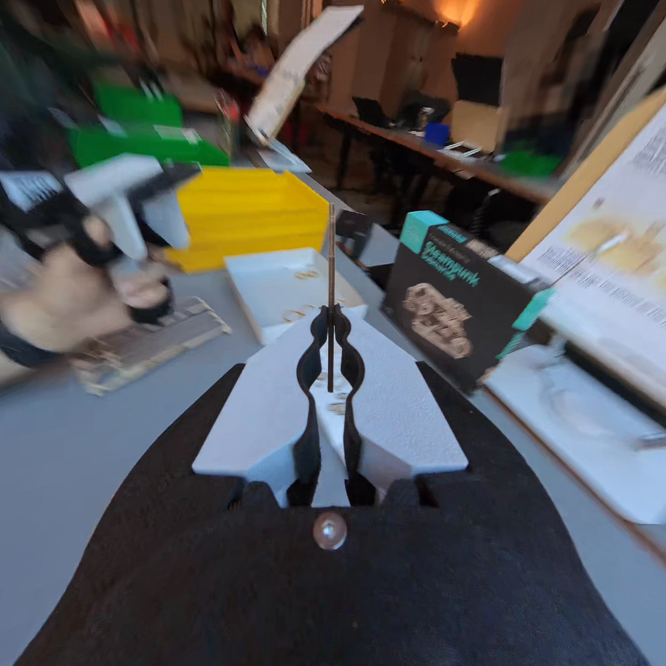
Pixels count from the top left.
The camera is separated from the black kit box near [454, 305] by three hundred forty-nine millimetres.
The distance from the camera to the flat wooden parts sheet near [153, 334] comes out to three hundred eighty millimetres.
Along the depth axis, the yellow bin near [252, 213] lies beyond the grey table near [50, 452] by two hundred one millimetres.
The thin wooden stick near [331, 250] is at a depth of one hundred ninety-two millimetres.
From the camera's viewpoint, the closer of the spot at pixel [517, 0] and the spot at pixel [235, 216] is the spot at pixel [235, 216].
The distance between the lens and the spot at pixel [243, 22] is four thousand two hundred ninety-eight millimetres.
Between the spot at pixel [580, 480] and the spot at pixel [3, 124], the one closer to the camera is the spot at pixel [3, 124].
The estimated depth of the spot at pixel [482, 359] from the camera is three hundred thirty-seven millimetres.
